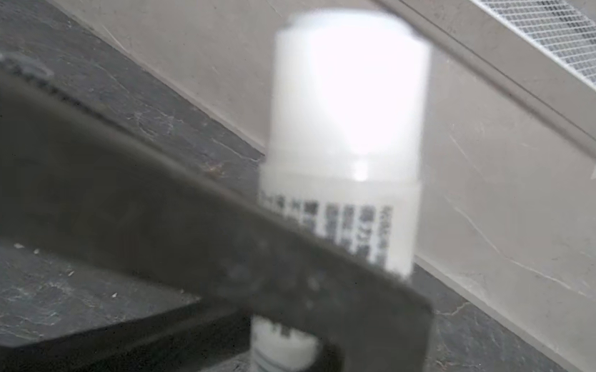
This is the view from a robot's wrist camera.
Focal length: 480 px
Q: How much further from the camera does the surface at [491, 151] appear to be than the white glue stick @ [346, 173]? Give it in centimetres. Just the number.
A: 46.1
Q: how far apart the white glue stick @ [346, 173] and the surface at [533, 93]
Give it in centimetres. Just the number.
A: 48.3
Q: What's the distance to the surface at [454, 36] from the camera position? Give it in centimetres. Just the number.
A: 48.5
